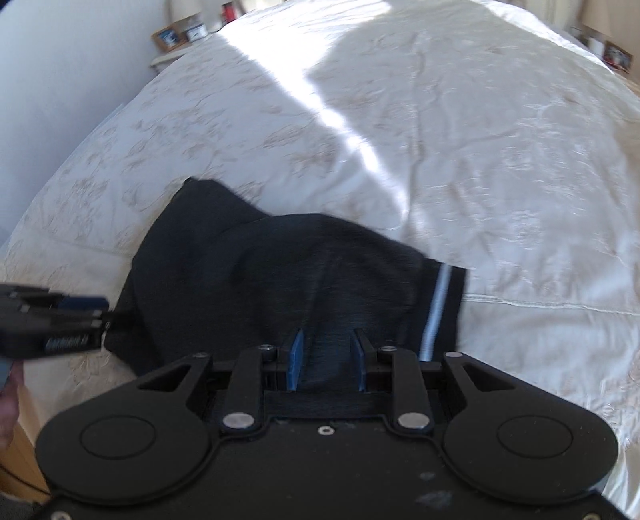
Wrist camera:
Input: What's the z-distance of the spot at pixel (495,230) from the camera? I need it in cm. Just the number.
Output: 27.9
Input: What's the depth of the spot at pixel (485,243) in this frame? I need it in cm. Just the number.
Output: 27.3
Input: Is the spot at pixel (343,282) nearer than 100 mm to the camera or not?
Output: No
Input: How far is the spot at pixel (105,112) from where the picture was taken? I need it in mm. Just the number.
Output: 1105
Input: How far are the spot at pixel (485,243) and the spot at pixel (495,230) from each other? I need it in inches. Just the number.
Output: 0.9
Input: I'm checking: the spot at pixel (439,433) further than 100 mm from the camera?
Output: No
